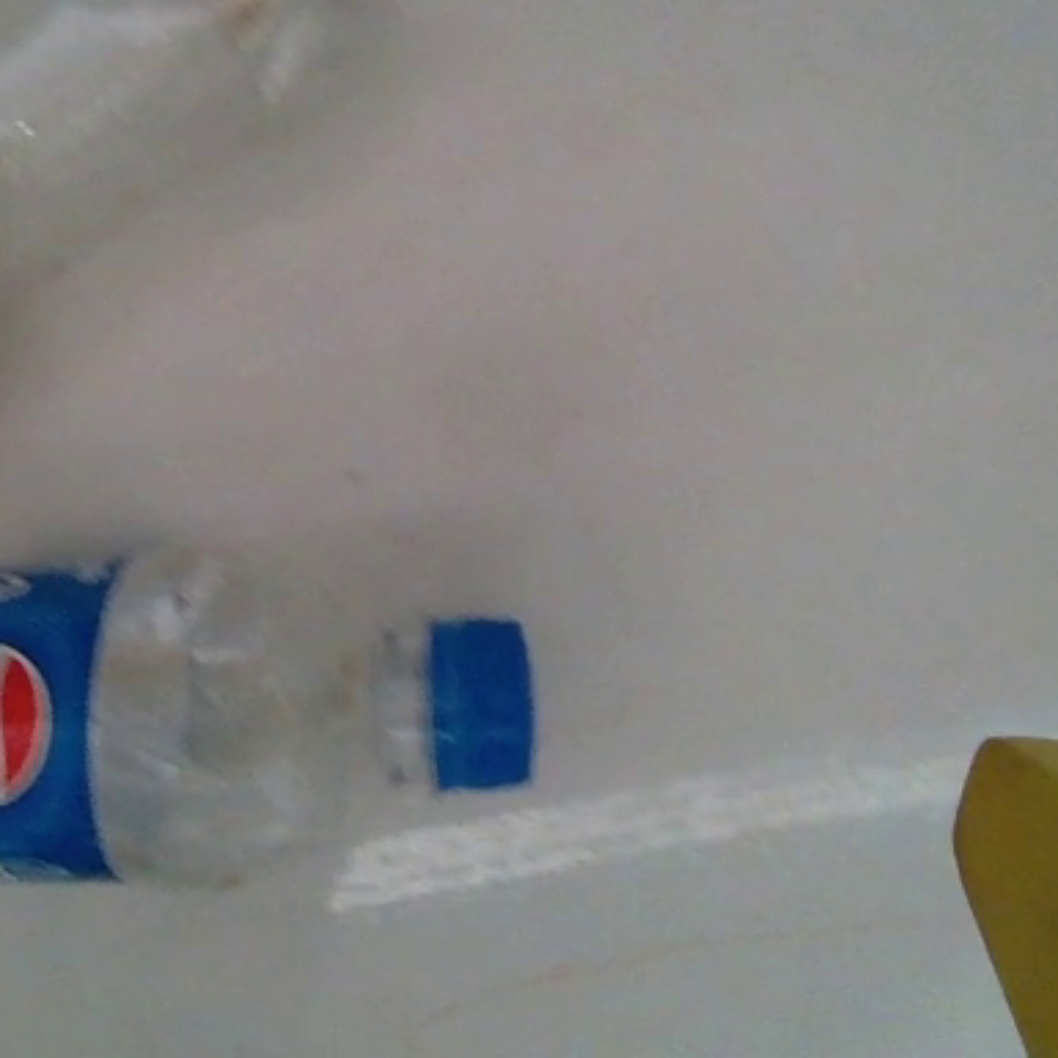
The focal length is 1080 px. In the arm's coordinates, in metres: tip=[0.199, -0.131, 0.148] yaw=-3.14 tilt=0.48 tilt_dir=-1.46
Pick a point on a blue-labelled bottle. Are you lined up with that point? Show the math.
Blue-labelled bottle: at (177, 718)
Where the gripper would land: (446, 605)
Error right in the picture ≈ -0.045 m
Error up in the picture ≈ -0.015 m
Picture right, in the arm's axes = (cos(yaw), sin(yaw)) = (cos(-3.14), sin(-3.14)) = (-1.000, -0.002)
Picture up, in the arm's axes = (-sin(yaw), cos(yaw)) = (0.002, -1.000)
Move = error right * picture right + error up * picture up = -0.045 * (-1.000, -0.002) + (-0.015) * (0.002, -1.000) = (0.045, 0.015) m
Target = tip + move = (0.199, -0.131) + (0.045, 0.015) = (0.244, -0.116) m
Distance to move = sqrt(0.045^2 + 0.015^2) = 0.047 m
Lined up (within 0.02 m)? 0.047 >= 0.02, so no
